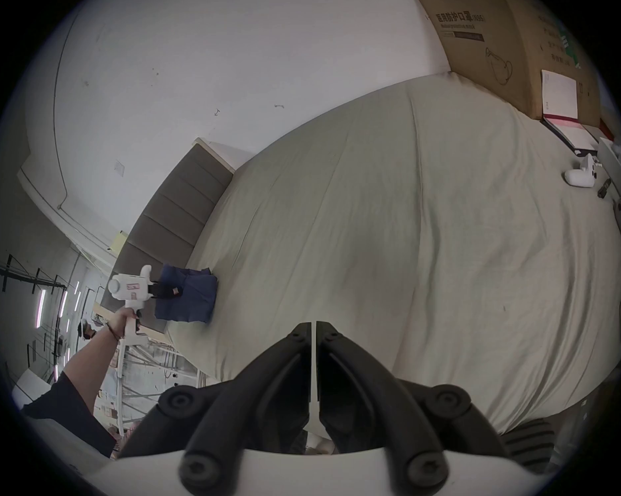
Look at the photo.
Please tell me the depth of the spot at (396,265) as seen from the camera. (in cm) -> About 25.7 cm.
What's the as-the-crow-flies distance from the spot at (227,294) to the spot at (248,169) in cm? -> About 80.2 cm.
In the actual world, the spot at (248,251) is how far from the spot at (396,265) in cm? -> About 39.6 cm.
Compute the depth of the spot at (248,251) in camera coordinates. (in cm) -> About 51.4 cm.
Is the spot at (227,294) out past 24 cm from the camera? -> Yes.
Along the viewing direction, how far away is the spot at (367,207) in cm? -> About 34.5 cm.
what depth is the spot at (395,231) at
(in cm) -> About 28.5 cm.
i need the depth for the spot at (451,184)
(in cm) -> About 25.9 cm.
